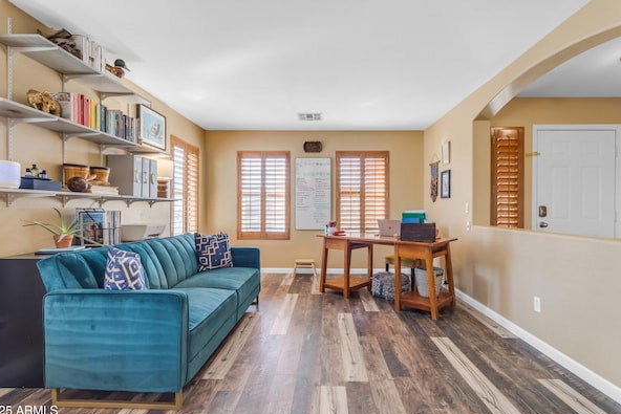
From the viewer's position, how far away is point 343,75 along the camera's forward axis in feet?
10.5

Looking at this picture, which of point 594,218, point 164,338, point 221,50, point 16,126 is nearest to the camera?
point 164,338

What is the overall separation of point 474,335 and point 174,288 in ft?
8.71

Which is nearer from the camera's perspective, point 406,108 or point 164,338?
point 164,338

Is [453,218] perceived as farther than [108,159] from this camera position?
Yes

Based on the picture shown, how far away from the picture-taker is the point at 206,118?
482cm

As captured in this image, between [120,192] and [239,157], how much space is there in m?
2.65

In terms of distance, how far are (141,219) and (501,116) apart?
14.1 feet

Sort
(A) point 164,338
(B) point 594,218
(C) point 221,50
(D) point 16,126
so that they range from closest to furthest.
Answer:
(A) point 164,338 → (D) point 16,126 → (C) point 221,50 → (B) point 594,218

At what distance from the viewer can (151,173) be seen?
129 inches

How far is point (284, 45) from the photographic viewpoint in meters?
2.61

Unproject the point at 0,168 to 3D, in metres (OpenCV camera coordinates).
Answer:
(-1.70, -0.21, 1.81)

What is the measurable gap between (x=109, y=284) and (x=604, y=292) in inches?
122

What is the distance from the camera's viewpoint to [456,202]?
13.2 feet

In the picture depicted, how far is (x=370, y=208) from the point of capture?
5427 millimetres

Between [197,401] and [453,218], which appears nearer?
[197,401]

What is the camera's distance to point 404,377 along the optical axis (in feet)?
7.03

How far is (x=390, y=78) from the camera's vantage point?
323 centimetres

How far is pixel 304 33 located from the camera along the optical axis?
2420mm

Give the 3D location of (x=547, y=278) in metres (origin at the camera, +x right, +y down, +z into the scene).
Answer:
(1.88, 0.57, 2.51)

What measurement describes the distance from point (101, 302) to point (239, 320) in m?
1.56

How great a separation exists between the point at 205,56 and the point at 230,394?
2.65 meters

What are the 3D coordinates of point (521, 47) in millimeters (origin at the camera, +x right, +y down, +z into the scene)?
(1746, -1315, 2604)
